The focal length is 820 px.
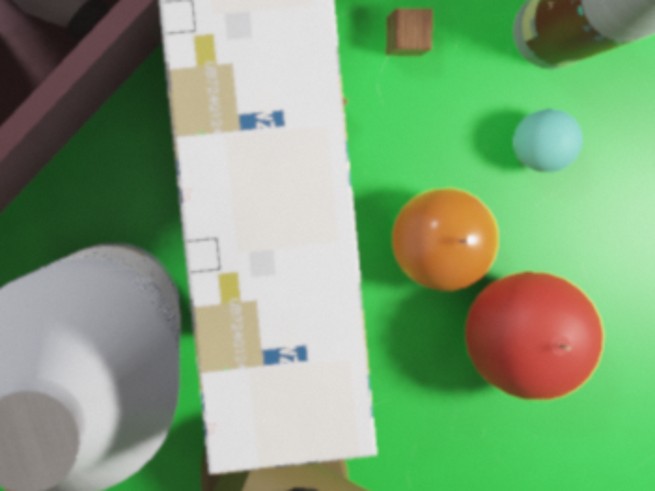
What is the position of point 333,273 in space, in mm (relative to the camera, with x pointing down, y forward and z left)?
(9, 266, -1)

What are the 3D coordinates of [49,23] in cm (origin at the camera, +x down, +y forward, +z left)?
(-14.5, 51.3, 18.1)

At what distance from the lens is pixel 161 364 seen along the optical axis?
300 millimetres

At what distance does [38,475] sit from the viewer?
22.8 cm

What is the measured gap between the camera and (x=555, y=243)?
585 mm

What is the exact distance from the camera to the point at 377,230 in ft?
1.84

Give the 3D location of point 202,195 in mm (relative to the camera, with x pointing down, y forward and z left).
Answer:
(-16, 257, 40)

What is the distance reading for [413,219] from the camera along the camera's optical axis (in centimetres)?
51.8

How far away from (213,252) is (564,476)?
0.42m

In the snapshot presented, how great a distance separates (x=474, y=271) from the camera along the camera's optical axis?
0.52 m

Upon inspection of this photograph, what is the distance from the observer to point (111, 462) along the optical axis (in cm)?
28.3

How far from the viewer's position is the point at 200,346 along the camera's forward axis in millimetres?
259

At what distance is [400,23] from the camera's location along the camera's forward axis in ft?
1.74
